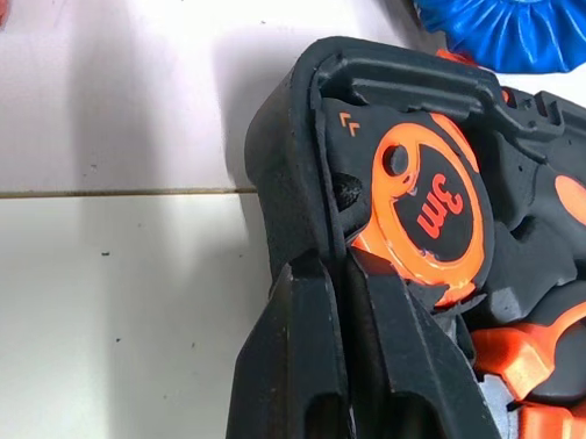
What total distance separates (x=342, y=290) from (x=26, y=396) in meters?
0.070

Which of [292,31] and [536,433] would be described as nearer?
[536,433]

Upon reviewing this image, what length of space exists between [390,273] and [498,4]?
0.143m

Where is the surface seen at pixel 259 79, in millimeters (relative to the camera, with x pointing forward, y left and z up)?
(148, 11, 45)

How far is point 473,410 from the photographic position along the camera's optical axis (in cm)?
5.9

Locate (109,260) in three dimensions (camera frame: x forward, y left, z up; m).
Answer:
(0.110, 0.044, -0.010)

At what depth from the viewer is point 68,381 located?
0.098m

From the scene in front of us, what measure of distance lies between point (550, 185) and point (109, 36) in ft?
0.477

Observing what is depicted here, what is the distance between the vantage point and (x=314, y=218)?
9.8 centimetres

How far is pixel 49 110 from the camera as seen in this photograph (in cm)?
11.1

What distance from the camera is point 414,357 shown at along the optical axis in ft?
0.208

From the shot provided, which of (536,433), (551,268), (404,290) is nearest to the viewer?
(404,290)

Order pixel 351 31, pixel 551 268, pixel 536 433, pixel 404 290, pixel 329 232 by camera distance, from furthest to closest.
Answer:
1. pixel 351 31
2. pixel 551 268
3. pixel 536 433
4. pixel 329 232
5. pixel 404 290

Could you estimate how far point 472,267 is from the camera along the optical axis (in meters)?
0.120

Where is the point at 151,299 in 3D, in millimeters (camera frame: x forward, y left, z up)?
(112, 35, -20)

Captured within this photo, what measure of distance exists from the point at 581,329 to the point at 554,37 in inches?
4.49

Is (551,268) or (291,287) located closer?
(291,287)

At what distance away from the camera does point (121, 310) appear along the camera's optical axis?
10.8 cm

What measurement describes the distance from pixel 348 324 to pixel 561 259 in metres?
0.107

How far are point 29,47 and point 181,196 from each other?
0.169 feet

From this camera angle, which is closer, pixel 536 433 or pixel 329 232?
pixel 329 232

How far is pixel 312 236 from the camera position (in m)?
0.097

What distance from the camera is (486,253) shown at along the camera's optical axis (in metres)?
0.126
